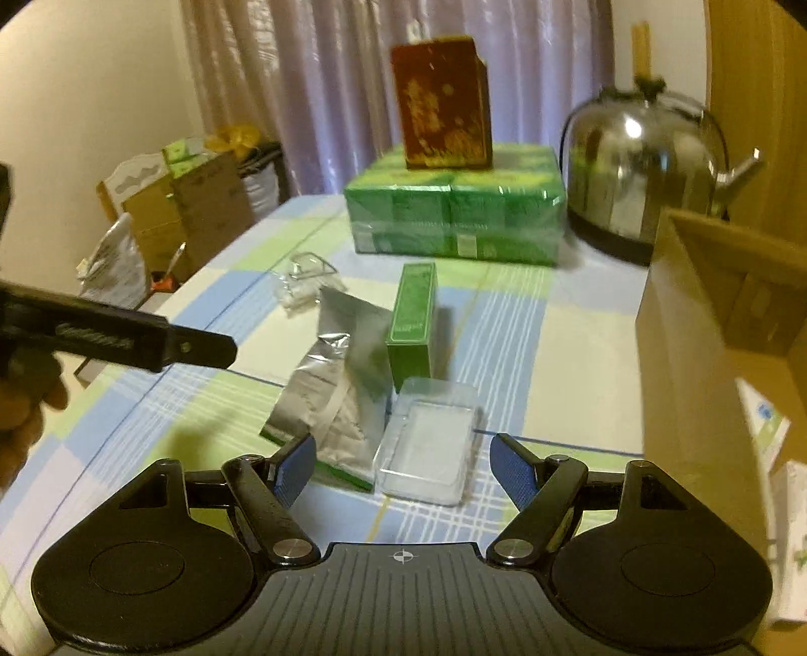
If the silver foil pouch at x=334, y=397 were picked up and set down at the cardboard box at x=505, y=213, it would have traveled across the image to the right.
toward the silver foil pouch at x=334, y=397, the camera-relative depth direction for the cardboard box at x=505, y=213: closer
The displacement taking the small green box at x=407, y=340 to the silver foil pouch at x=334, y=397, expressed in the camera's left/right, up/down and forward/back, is 50 mm to the left, 39 mm down and 20 mm back.
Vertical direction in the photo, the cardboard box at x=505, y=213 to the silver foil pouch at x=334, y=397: down.
